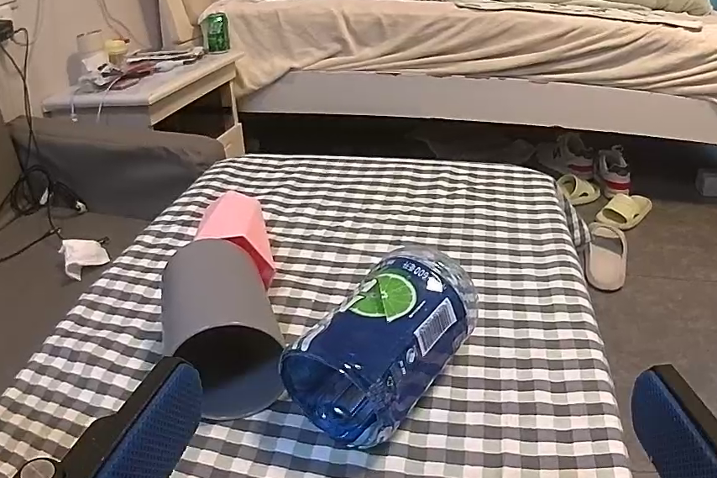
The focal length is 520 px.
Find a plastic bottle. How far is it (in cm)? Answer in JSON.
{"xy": [361, 368], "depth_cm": 23.3}
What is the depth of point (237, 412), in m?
0.273
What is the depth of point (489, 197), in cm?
51.8
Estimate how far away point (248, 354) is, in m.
0.309
